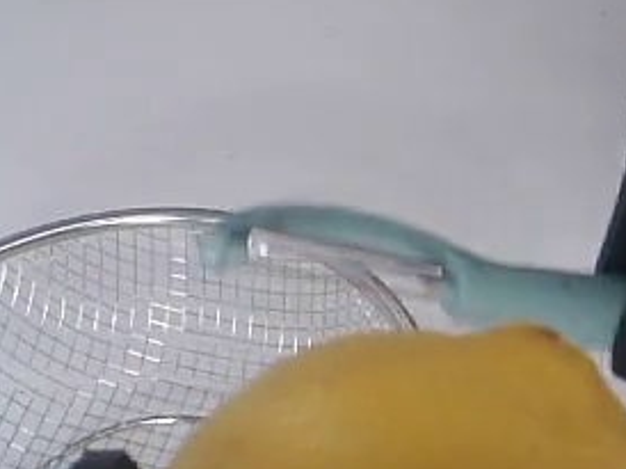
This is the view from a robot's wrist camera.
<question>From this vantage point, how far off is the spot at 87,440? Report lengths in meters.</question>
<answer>0.372 meters.</answer>
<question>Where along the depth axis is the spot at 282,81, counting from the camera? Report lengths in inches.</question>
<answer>22.3 inches.</answer>
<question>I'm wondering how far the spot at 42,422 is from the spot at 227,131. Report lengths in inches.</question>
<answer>7.9 inches.</answer>
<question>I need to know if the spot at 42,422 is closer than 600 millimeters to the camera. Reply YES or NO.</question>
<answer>YES.</answer>
